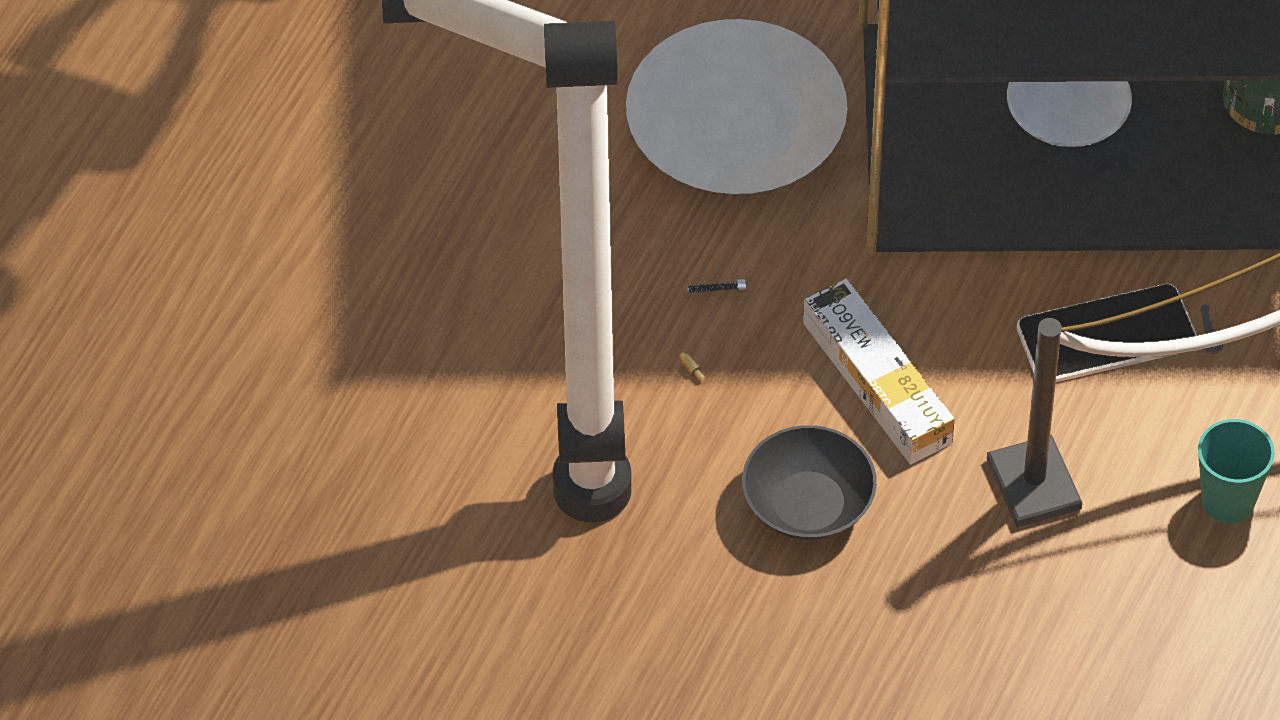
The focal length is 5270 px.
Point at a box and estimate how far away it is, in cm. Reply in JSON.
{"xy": [878, 371], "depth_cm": 466.6}
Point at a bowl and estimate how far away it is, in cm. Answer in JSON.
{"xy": [1070, 110], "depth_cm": 487.0}
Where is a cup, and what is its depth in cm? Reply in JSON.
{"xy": [1233, 468], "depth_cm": 463.0}
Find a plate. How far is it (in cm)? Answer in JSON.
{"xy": [736, 106], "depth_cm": 488.3}
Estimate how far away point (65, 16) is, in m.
4.954
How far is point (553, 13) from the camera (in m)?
4.953
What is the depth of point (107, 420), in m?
4.688
